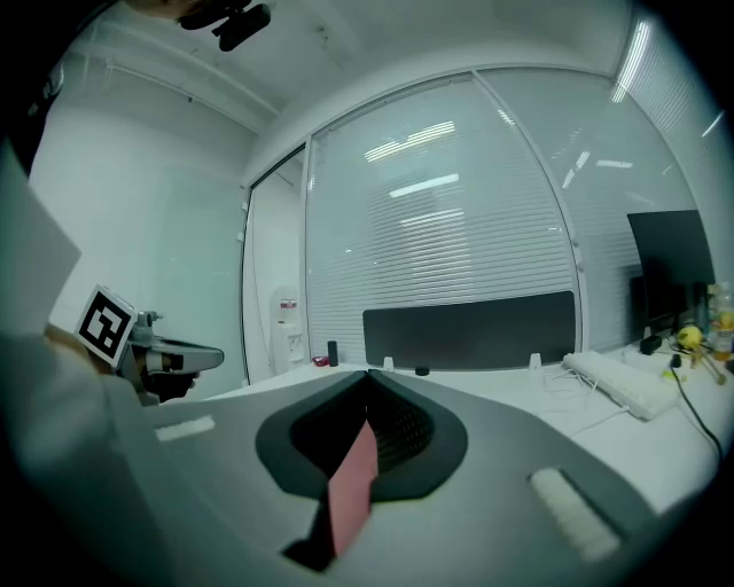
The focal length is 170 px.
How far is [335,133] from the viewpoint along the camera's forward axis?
966mm

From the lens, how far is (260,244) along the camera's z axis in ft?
6.262

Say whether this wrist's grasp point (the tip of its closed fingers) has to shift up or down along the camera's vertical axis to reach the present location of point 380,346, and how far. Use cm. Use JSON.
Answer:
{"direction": "down", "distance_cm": 18.9}

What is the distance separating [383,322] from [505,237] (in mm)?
559

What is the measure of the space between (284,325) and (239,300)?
0.620 m

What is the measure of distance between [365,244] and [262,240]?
5.789ft

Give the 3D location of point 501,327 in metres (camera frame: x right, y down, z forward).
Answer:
(0.442, 0.131, 0.478)

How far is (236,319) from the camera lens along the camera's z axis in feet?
4.514

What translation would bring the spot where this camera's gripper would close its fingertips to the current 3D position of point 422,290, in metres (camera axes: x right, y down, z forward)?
(0.223, -0.040, 0.546)

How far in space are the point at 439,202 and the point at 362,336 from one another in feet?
2.169

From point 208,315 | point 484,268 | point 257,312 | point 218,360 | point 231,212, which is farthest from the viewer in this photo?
point 257,312

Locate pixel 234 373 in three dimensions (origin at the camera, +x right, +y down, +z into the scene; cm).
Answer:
(-120.8, 78.7, 126.8)

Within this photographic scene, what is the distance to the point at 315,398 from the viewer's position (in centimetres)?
7.0

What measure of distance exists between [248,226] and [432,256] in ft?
5.882

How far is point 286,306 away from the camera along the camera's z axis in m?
1.986

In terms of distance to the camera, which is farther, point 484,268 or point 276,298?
point 276,298

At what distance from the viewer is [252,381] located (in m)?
1.391

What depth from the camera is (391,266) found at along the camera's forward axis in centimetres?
71.9

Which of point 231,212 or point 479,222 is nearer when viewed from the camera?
point 479,222

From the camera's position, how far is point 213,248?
122.6cm

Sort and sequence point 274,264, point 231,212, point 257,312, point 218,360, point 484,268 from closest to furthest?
point 218,360 → point 484,268 → point 231,212 → point 257,312 → point 274,264

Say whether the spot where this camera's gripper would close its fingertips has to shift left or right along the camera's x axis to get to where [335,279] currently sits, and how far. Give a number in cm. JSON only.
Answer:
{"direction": "left", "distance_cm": 14.9}

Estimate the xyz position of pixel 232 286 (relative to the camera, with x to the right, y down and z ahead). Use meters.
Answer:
(-1.235, -0.011, 1.365)

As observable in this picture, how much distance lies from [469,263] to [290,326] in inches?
74.59

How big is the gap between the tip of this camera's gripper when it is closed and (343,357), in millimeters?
767

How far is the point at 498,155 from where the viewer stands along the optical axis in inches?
20.18

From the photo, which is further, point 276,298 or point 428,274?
point 276,298
